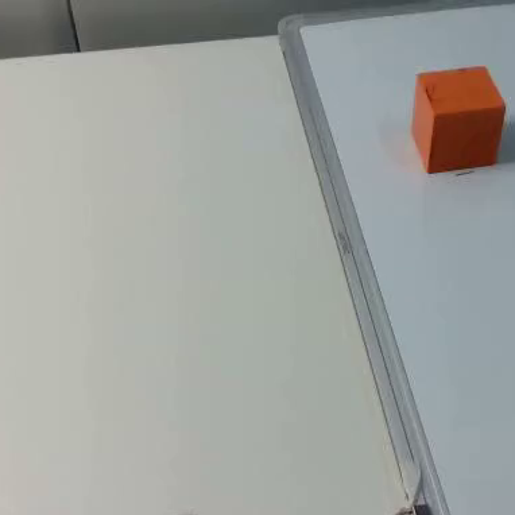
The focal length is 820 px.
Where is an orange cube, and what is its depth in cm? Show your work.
Position in the image: (459, 120)
Edges: (453, 69), (464, 169)
Span in the image = √((464 − 453)² + (169 − 69)²) = 101 px
True span ≈ 7.1 cm
Depth = focal length × true span / span in the image = 820 × 7.1 / 101 = 57.6 cm
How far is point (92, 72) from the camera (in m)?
0.725
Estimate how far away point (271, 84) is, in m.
0.703
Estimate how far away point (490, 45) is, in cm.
71.3
